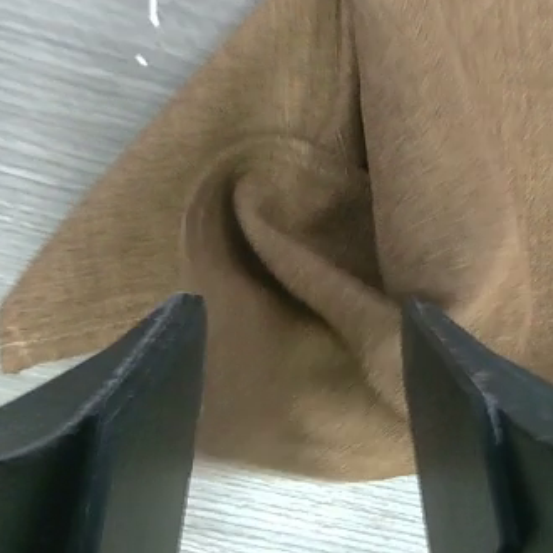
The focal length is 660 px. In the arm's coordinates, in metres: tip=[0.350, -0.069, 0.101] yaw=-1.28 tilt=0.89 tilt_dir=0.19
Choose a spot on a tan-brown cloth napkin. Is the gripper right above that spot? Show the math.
Tan-brown cloth napkin: at (540, 101)
Spot straight below the gripper: (277, 292)
Gap right in the picture ~ 0.094 m
Gap up in the picture ~ 0.068 m
Picture right, in the arm's axes = (cos(yaw), sin(yaw)) = (cos(-1.28), sin(-1.28)) = (0.287, -0.958)
Picture up, in the arm's axes = (-sin(yaw), cos(yaw)) = (0.958, 0.287)
Move = gap right * picture right + gap up * picture up = 0.094 * (0.287, -0.958) + 0.068 * (0.958, 0.287) = (0.092, -0.071) m
Goal = tip + move = (0.350, -0.069) + (0.092, -0.071) = (0.442, -0.140) m
Length of the move = sqrt(0.092**2 + (-0.071)**2) = 0.116 m
Lined up (within 0.02 m)? 0.116 >= 0.02, so no
